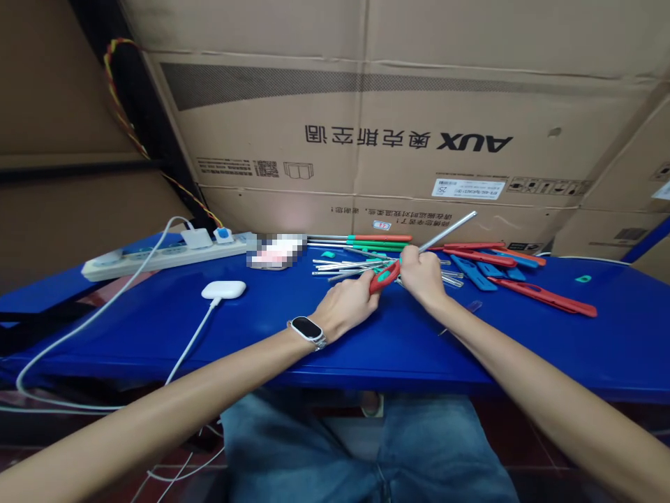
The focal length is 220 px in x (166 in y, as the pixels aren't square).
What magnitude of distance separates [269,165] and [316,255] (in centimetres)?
28.6

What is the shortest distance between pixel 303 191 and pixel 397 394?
0.553 metres

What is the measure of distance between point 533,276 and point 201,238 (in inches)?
28.95

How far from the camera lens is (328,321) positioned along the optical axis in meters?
0.291

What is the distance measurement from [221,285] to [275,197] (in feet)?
0.918

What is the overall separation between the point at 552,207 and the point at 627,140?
0.174m

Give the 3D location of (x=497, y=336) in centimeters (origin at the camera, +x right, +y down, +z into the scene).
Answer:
(18.8, 13.0, 23.5)

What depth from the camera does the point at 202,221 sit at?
0.602 m

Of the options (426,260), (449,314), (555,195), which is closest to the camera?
(449,314)

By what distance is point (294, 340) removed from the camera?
0.871ft

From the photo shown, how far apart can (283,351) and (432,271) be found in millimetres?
223

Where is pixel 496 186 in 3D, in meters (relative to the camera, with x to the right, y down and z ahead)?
(0.340, -0.181, 0.426)

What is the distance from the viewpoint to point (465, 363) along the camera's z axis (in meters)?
0.299

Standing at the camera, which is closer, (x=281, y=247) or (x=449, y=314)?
(x=449, y=314)

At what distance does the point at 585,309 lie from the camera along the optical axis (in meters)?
0.335

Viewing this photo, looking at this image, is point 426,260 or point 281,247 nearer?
point 426,260

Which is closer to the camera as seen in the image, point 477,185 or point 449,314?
point 449,314

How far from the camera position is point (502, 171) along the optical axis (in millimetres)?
406

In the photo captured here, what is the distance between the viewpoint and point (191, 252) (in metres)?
0.500

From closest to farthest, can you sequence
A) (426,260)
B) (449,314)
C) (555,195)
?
(449,314), (426,260), (555,195)

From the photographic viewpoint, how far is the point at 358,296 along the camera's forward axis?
1.014 feet

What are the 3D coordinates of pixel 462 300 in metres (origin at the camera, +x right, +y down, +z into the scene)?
(0.251, 0.126, 0.407)

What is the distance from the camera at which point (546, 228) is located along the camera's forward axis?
0.477 meters
